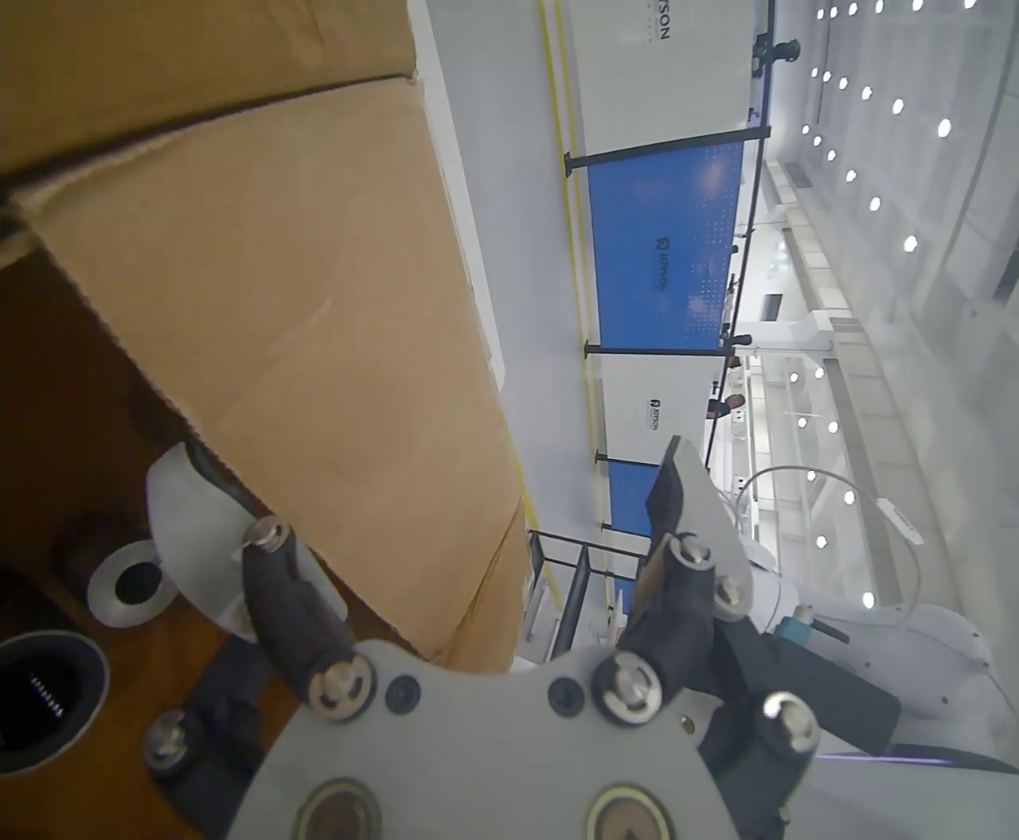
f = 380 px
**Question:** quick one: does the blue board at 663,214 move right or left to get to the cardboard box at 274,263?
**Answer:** left

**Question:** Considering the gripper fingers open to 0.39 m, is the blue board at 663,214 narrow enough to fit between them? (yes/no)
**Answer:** no

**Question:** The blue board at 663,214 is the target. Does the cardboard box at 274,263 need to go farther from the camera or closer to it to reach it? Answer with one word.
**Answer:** farther

